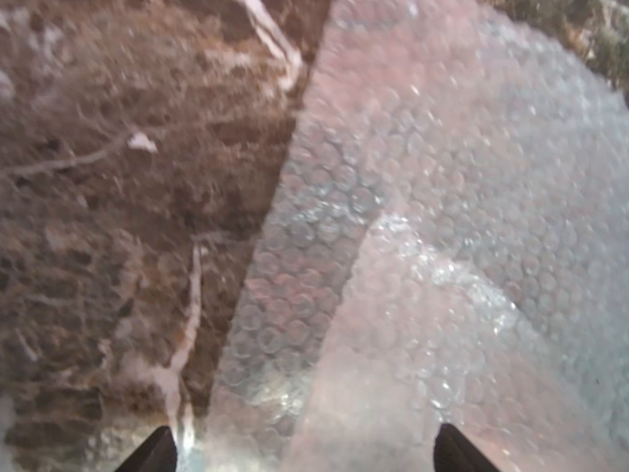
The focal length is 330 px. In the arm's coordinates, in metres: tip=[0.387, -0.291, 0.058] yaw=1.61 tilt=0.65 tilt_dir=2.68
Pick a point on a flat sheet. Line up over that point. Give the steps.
Flat sheet: at (526, 175)
Spot straight below the gripper: (272, 402)
Offset right in the picture ≈ 0.141 m
Offset up in the picture ≈ 0.099 m
Picture right, in the arm's axes = (cos(yaw), sin(yaw)) = (cos(1.61), sin(1.61)) = (-0.039, 0.999)
Picture up, in the arm's axes = (-sin(yaw), cos(yaw)) = (-0.999, -0.039)
Move = offset right × picture right + offset up × picture up = 0.141 × (-0.039, 0.999) + 0.099 × (-0.999, -0.039) = (-0.104, 0.137) m
New position = tip + move = (0.387, -0.291) + (-0.104, 0.137) = (0.283, -0.154) m
Length of the move = √((-0.104)² + 0.137²) = 0.172 m
Lined up already (within 0.02 m)? 0.172 ≥ 0.02, so no
